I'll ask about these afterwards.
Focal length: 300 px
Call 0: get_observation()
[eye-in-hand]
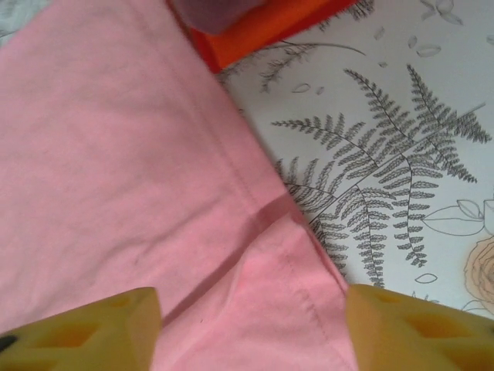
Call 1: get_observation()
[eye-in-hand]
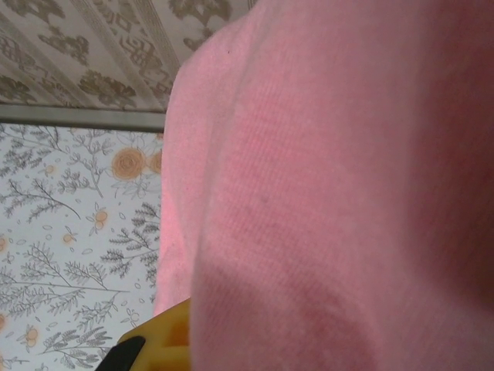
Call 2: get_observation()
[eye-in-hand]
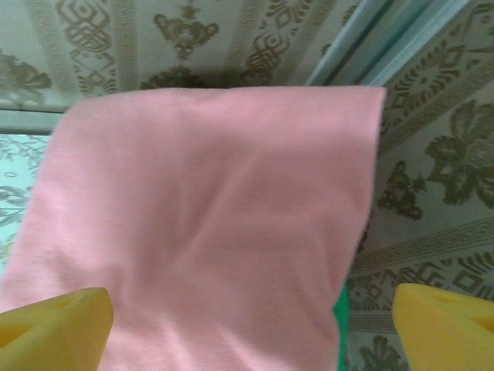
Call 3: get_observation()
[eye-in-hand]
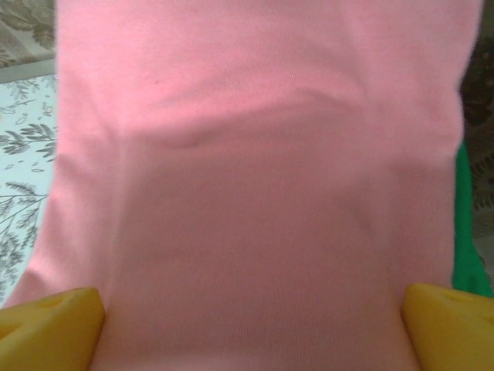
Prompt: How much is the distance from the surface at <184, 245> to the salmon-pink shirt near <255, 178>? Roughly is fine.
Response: Approximately 3 cm

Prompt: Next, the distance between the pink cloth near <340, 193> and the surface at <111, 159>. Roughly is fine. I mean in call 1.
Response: Approximately 34 cm

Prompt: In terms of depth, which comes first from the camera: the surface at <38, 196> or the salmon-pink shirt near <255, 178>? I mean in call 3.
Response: The salmon-pink shirt near <255, 178>

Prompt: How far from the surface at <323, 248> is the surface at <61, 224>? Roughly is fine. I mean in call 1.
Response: Approximately 35 cm

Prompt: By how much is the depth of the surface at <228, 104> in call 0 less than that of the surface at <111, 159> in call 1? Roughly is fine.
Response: 19 cm

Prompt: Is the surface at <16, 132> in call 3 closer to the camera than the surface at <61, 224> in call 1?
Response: Yes

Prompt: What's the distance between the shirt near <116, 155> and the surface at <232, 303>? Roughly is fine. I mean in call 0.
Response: Approximately 11 cm

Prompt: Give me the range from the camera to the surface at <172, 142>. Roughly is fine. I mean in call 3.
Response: Approximately 11 cm

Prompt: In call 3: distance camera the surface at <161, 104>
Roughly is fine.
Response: Approximately 12 cm

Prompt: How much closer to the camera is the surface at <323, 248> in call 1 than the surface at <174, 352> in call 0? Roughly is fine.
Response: 11 cm

